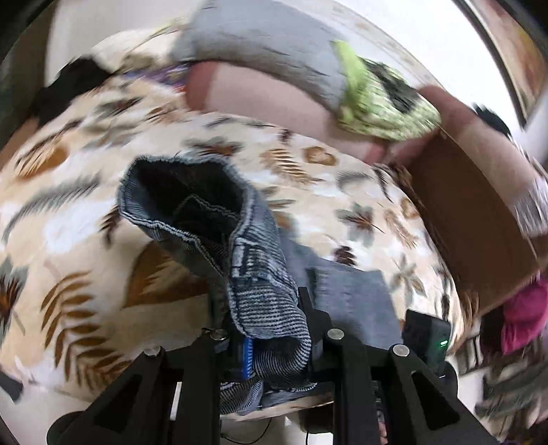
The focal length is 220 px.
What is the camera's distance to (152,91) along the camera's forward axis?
49.0 cm

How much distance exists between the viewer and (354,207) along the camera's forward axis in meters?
0.533

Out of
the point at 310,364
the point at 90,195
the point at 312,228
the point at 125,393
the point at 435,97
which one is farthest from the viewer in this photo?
the point at 435,97

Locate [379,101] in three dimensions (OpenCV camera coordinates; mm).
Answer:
(336, -397, 565)

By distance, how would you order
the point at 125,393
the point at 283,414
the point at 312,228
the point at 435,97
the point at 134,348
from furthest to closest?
the point at 435,97 → the point at 312,228 → the point at 283,414 → the point at 134,348 → the point at 125,393

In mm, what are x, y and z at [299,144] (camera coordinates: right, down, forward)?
(78, -244, 648)

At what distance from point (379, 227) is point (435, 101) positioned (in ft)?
2.530

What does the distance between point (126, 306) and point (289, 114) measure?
686 mm

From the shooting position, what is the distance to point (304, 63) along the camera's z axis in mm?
538

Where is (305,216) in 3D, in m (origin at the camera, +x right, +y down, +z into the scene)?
(0.063, -0.012, 0.435)

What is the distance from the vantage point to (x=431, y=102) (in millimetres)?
701

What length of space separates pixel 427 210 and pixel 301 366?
0.882m

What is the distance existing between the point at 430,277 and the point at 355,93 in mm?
598

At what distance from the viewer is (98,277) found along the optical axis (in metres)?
0.197

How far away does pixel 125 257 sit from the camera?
231 millimetres

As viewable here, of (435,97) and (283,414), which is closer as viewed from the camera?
(283,414)

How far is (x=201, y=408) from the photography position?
0.040 metres

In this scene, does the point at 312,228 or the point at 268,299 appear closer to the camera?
the point at 268,299

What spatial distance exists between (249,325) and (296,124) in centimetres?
71.7

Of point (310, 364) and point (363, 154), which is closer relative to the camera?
point (310, 364)

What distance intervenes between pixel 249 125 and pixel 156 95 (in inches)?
12.06

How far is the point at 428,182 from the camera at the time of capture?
733 millimetres

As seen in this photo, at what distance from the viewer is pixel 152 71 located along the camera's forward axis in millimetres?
482
